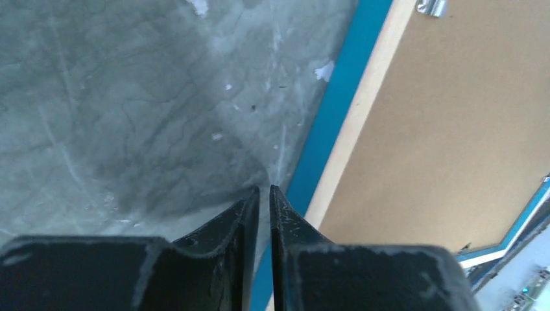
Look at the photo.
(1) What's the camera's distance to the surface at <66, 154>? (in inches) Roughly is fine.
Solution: Roughly 4 inches from the viewpoint.
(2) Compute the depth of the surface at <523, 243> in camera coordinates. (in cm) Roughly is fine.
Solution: I'd say 51 centimetres.
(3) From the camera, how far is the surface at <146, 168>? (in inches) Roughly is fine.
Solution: Close to 5 inches.
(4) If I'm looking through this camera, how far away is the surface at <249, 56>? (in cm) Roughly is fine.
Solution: The depth is 12 centimetres.
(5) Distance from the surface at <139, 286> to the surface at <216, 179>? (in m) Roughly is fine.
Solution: Around 0.11 metres, point to point.
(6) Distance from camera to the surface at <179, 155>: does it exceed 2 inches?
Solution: yep
